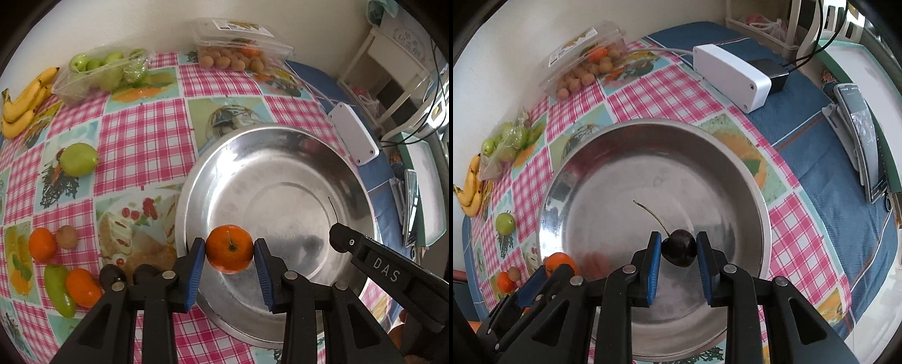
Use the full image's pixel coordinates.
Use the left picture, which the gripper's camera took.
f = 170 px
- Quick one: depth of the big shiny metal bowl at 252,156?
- roughly 18.8 cm
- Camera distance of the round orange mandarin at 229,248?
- roughly 10.9 cm
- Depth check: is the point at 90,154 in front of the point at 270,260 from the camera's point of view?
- no
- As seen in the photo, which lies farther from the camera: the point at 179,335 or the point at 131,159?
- the point at 131,159
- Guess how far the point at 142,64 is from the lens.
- roughly 18.0 cm
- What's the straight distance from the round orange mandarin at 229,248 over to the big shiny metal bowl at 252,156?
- roughly 11.6 cm
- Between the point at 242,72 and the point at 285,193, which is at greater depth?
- the point at 242,72
